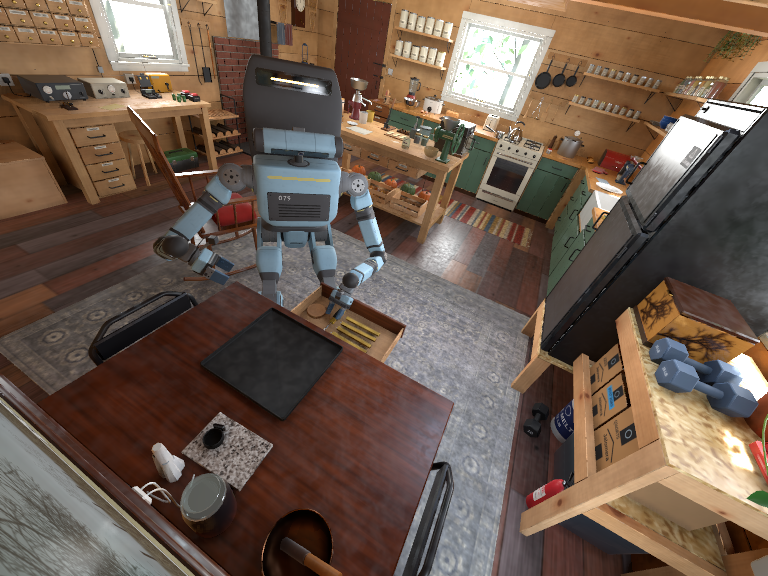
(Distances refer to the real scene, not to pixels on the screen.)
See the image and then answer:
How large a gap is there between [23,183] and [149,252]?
1.172 m

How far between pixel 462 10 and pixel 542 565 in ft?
18.779

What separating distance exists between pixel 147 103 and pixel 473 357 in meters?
3.871

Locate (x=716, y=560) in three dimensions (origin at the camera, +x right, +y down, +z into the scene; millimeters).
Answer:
(1195, 979, 1072)

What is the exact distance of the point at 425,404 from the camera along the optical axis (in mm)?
1065

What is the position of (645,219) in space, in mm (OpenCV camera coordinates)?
(1160, -304, 1322)

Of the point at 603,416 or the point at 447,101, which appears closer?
the point at 603,416

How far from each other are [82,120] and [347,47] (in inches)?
157.98

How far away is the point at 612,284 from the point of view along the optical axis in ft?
4.902

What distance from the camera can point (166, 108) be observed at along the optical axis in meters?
2.969

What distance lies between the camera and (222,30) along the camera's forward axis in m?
3.714

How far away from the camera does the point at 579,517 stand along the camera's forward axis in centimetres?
140.0

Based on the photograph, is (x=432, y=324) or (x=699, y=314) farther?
(x=432, y=324)

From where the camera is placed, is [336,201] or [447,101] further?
[447,101]

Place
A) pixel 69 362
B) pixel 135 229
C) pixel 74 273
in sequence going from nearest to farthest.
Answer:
1. pixel 69 362
2. pixel 74 273
3. pixel 135 229

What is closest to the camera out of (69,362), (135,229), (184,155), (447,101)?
(69,362)

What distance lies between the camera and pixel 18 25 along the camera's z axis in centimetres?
228.3

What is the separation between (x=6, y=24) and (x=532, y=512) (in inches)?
187.16

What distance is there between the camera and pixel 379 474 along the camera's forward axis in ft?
2.855

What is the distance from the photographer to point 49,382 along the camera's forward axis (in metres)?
1.586

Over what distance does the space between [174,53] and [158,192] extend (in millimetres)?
1677

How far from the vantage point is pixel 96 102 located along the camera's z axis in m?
2.697

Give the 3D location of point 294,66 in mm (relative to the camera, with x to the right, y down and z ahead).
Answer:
(-378, -935, 1259)
